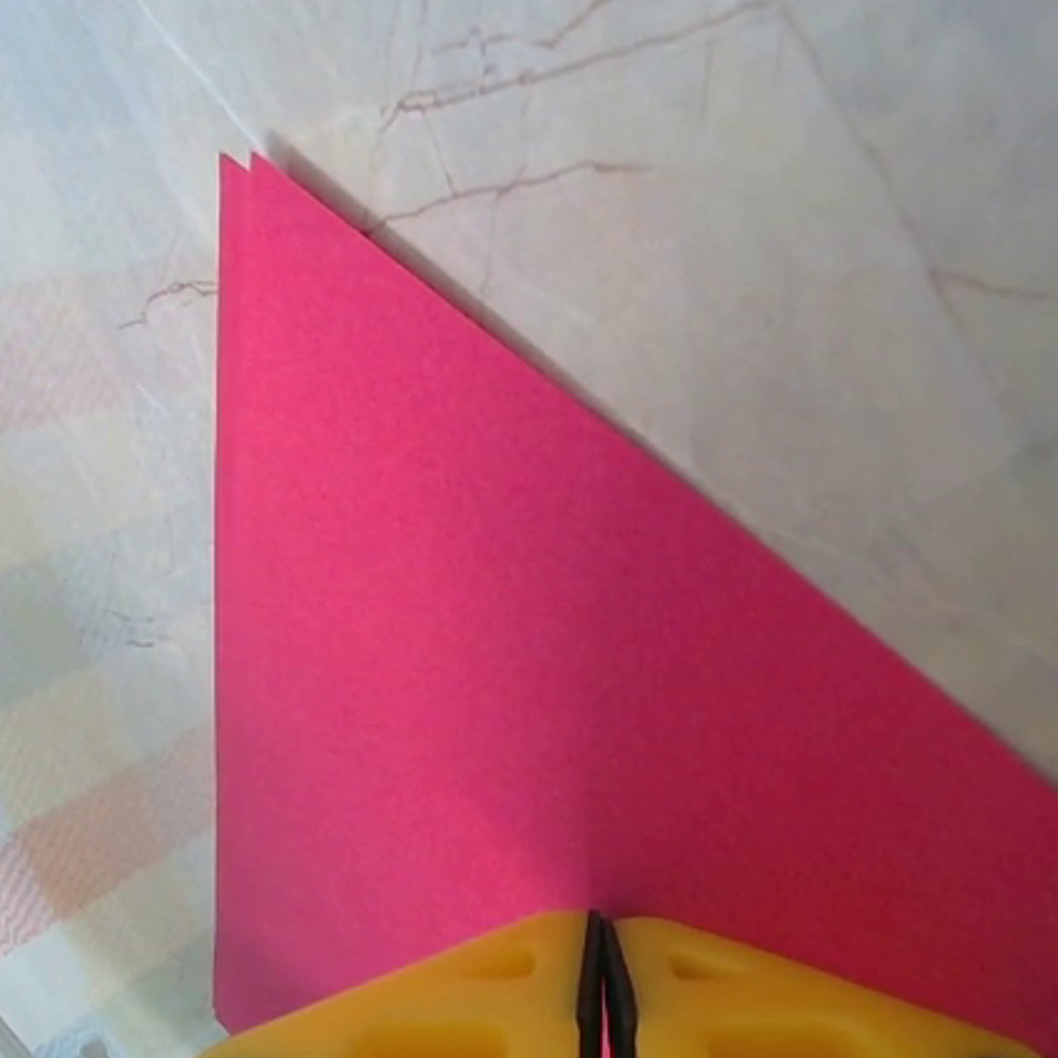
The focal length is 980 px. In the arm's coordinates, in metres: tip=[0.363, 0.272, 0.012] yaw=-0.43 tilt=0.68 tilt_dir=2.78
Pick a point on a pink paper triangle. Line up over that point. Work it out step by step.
Pink paper triangle: at (556, 663)
Spot straight below the gripper: (616, 952)
Gap right in the image ≈ -0.005 m
Gap up in the image ≈ 0.032 m
Image right, in the arm's axes = (cos(yaw), sin(yaw)) = (cos(-0.43), sin(-0.43)) = (0.909, -0.417)
Image up, in the arm's axes = (-sin(yaw), cos(yaw)) = (0.417, 0.909)
Move = gap right × image right + gap up × image up = -0.005 × (0.909, -0.417) + 0.032 × (0.417, 0.909) = (0.009, 0.031) m
Goal = tip + move = (0.363, 0.272) + (0.009, 0.031) = (0.372, 0.303) m
Length of the move = √(0.009² + 0.031²) = 0.032 m
Lined up before the move (within 0.02 m)? 0.032 ≥ 0.02, so no
